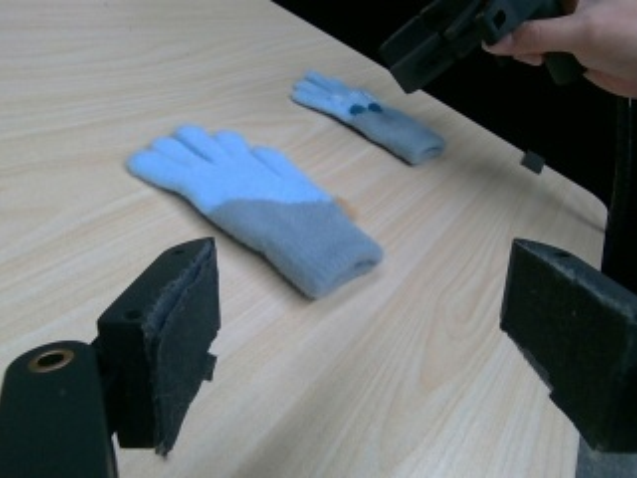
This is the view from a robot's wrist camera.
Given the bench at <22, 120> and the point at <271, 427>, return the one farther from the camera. the bench at <22, 120>
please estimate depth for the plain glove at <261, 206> 21.2 cm.
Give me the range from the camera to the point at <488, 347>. Approximately 21.5 cm.
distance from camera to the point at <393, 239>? Somewhere near 25.6 cm.
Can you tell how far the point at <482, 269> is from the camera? I'd say 26.4 cm.
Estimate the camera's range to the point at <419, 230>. Looks like 27.4 cm.
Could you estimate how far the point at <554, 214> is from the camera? Around 36.5 cm.
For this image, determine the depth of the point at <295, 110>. It's 33.9 cm away.
